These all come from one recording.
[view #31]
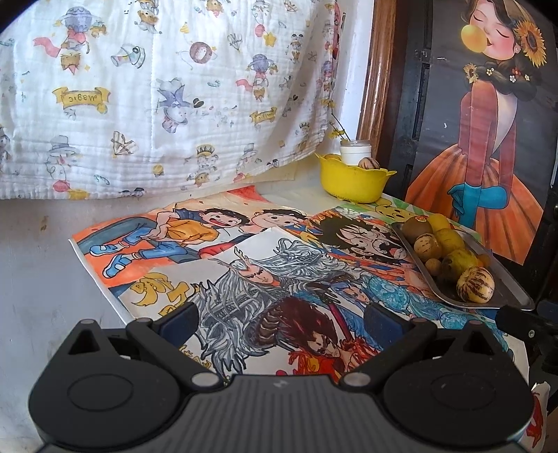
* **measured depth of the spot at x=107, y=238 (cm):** 26
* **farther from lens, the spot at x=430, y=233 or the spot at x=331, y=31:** spot at x=331, y=31
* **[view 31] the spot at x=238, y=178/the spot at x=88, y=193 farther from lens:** spot at x=238, y=178
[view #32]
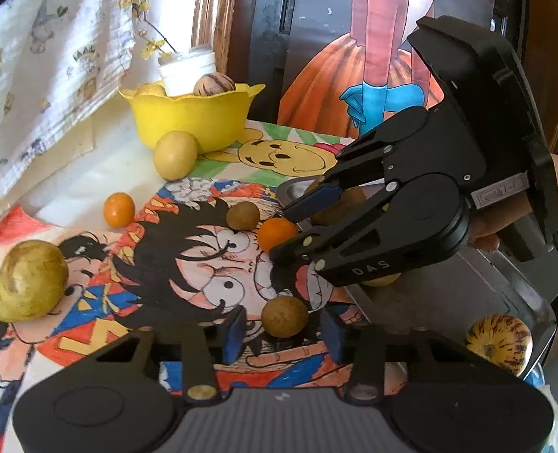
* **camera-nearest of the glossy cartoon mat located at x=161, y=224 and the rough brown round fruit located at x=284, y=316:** rough brown round fruit
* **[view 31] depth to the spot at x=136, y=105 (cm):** 24
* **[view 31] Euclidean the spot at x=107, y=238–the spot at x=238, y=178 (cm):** 27
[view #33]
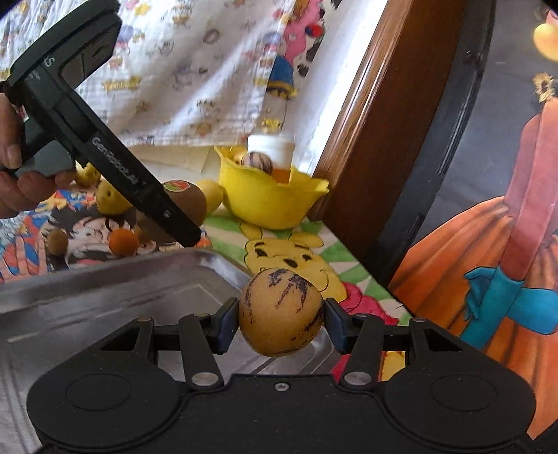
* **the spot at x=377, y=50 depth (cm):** 41
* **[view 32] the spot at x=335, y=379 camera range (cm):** 14
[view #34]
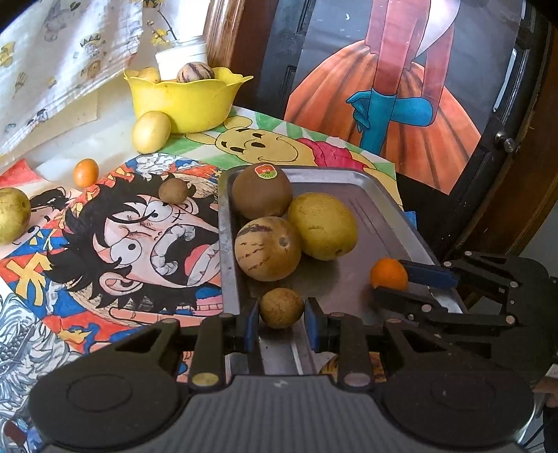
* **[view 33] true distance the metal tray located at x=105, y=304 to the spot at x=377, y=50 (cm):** 61
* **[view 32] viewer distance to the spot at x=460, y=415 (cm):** 4
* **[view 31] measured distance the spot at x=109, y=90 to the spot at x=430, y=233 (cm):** 53
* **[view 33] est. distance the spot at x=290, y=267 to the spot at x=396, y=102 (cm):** 42
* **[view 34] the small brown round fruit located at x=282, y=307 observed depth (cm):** 14
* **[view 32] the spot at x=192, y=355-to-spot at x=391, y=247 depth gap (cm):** 4
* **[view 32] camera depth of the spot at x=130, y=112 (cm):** 39
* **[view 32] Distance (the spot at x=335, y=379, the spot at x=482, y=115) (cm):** 15
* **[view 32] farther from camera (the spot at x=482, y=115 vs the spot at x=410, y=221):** spot at x=410, y=221
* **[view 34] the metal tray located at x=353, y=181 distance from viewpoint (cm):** 33
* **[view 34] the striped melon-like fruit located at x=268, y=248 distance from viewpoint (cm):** 17
